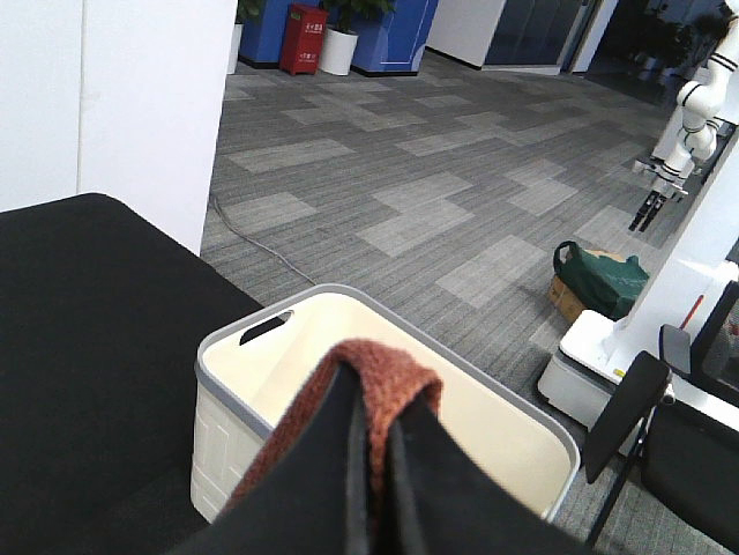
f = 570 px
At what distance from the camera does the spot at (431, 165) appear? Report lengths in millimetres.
It's 4102 millimetres away.
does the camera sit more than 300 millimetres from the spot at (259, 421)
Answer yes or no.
yes
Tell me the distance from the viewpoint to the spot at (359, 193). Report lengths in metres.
The depth is 3.380 metres.
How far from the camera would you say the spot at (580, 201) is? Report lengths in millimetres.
The depth is 4256 millimetres.
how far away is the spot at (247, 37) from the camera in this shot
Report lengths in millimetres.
The depth is 5064 millimetres.
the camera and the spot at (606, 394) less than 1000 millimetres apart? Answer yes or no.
no
